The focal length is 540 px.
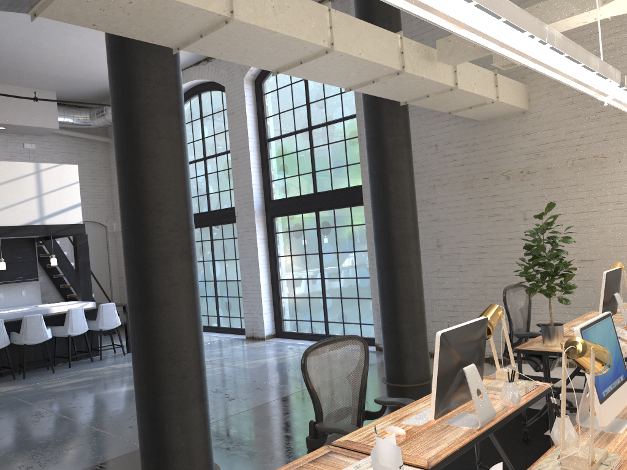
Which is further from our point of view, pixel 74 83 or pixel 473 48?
pixel 74 83

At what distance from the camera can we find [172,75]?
3.95m

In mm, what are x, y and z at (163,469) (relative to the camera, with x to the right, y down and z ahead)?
(-1056, 1586, 3813)

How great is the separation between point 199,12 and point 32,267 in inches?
392

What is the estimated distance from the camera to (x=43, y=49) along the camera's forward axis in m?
9.43

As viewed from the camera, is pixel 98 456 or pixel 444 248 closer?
pixel 98 456

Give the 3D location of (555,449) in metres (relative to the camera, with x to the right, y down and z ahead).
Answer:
(0.96, 0.82, 2.15)

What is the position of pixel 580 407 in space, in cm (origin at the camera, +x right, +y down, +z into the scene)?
(121, 75, 247)

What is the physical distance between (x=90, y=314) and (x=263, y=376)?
164 inches

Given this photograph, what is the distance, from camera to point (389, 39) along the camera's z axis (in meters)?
4.32

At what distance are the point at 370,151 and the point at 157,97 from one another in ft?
9.63

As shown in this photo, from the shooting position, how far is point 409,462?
2235mm

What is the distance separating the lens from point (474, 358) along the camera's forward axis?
269 cm

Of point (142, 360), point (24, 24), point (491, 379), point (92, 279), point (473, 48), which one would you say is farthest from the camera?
point (92, 279)

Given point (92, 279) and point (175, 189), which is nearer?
point (175, 189)

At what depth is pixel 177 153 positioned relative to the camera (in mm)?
3932

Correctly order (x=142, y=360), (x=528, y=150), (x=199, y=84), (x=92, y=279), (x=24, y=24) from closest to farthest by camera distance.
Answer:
1. (x=142, y=360)
2. (x=528, y=150)
3. (x=24, y=24)
4. (x=199, y=84)
5. (x=92, y=279)

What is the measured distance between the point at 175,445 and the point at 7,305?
915 centimetres

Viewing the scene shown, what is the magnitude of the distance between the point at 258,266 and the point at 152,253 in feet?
19.7

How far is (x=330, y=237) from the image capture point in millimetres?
8995

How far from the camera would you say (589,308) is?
6.02 metres

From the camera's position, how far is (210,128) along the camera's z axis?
11047 mm

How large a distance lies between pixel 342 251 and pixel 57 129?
7235 millimetres
